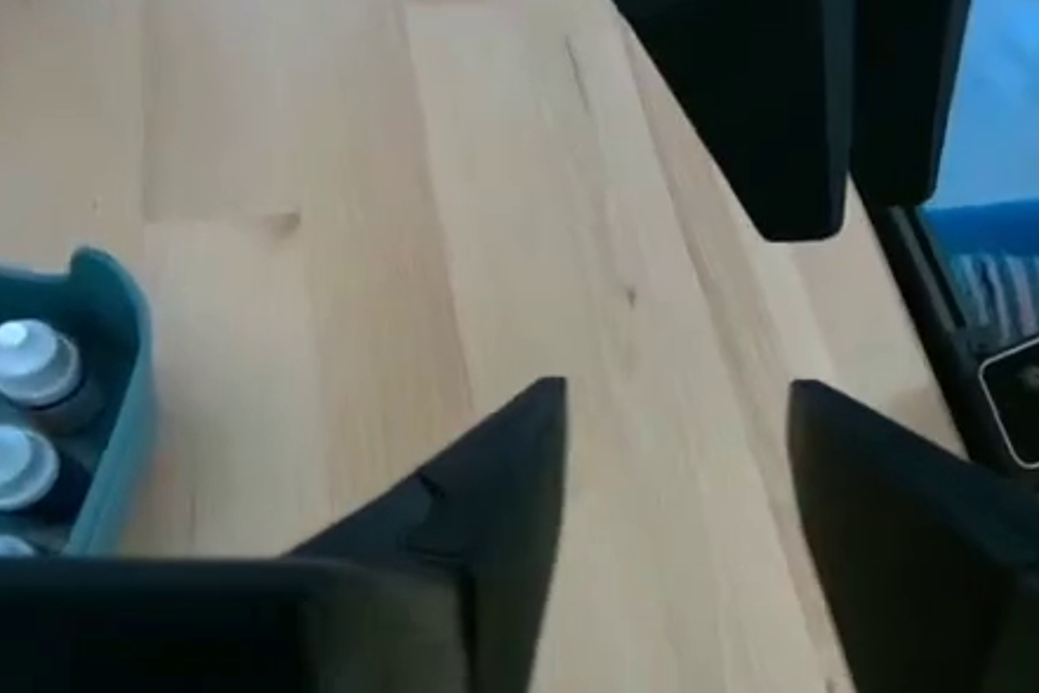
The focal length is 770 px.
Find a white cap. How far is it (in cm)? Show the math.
Location: (29, 354)
Edge pixels: (32, 321), (32, 406)
Size in the image = 406 − 321 = 85 px
Physical size ≈ 2.0 cm
Depth = focal length × physical size ÷ size in the image = 770 × 2.0 ÷ 85 = 18.1 cm
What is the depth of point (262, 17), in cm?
29.4
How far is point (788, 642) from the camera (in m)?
0.245
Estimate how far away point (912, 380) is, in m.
0.308
